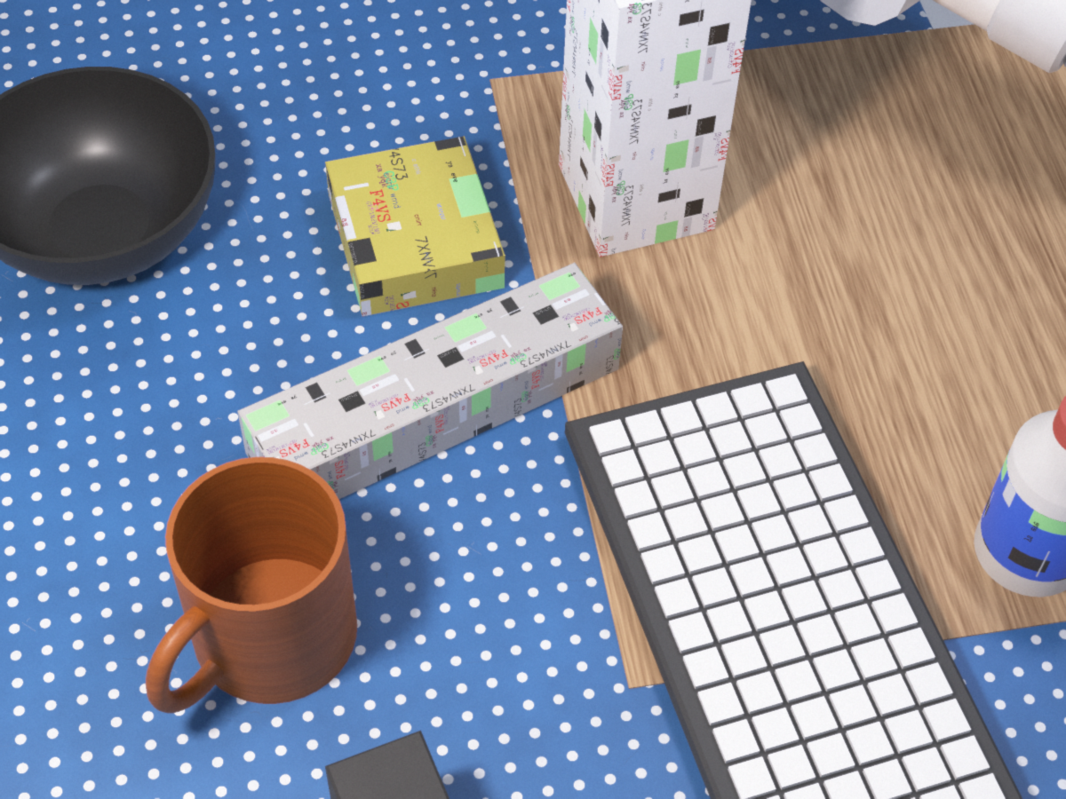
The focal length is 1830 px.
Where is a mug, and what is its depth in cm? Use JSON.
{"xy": [257, 559], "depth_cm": 88.1}
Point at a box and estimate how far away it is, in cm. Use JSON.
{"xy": [440, 383], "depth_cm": 90.1}
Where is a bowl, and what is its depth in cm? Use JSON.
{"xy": [99, 173], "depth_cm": 102.0}
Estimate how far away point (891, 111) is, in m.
1.066
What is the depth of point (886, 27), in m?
1.107
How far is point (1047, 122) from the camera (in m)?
1.064
